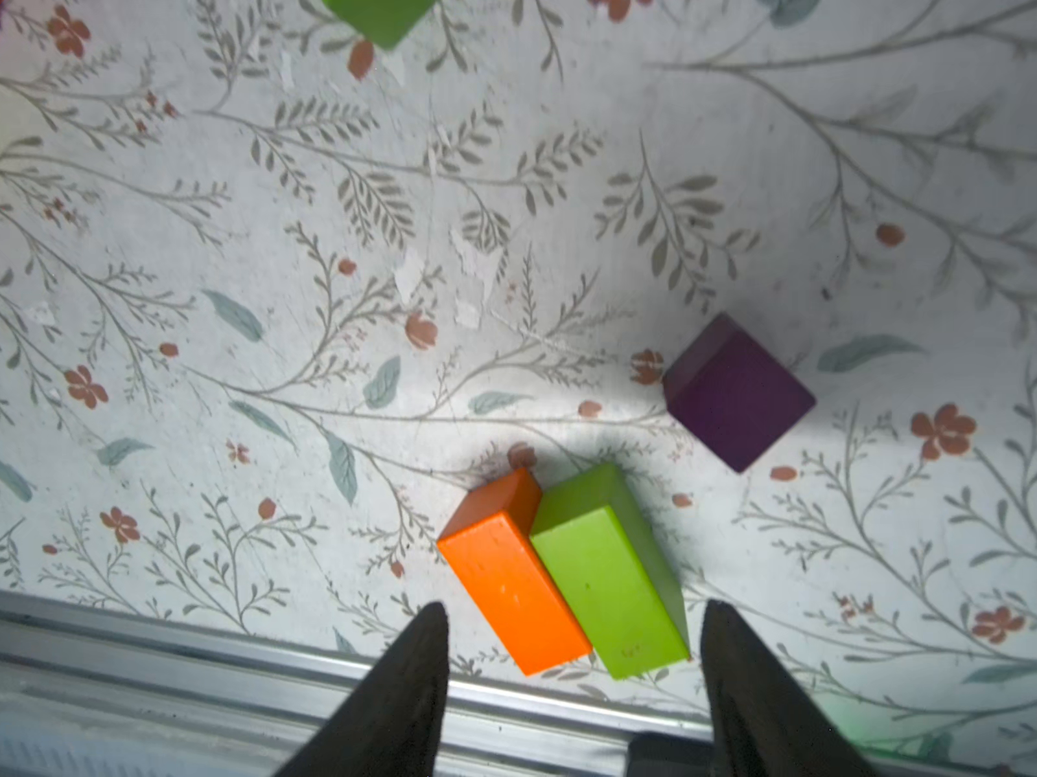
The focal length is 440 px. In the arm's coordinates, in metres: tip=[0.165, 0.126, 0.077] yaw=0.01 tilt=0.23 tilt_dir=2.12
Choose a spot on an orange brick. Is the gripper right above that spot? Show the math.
Orange brick: at (511, 579)
Where the gripper would land: (602, 517)
Error right in the image ≈ -0.030 m
Error up in the image ≈ -0.024 m
Image right, in the arm's axes = (cos(yaw), sin(yaw)) = (cos(0.01), sin(0.01)) = (1.000, 0.010)
Image up, in the arm's axes = (-sin(yaw), cos(yaw)) = (-0.010, 1.000)
Move = error right × image right + error up × image up = -0.030 × (1.000, 0.010) + (-0.024) × (-0.010, 1.000) = (-0.030, -0.024) m
Goal = tip + move = (0.165, 0.126) + (-0.030, -0.024) = (0.135, 0.102) m
Distance to move = √((-0.030)² + (-0.024)²) = 0.038 m
Lined up (within 0.02 m)? 0.038 ≥ 0.02, so no
